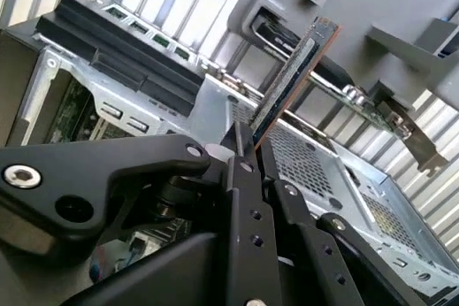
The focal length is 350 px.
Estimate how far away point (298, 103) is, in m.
0.362
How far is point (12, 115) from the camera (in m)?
0.186
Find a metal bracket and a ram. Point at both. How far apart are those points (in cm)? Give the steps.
Metal bracket: pixel (424, 149), depth ≈ 26.9 cm
Ram: pixel (290, 84), depth ≈ 13.9 cm
Gap in the image plane ≈ 12.7 cm
Depth gap = 26.9 − 13.9 = 13.0 cm
Total distance = √(gap in the image plane² + depth gap²) = √(12.7² + 13.0²) = 18.2 cm
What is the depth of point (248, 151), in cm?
13.7
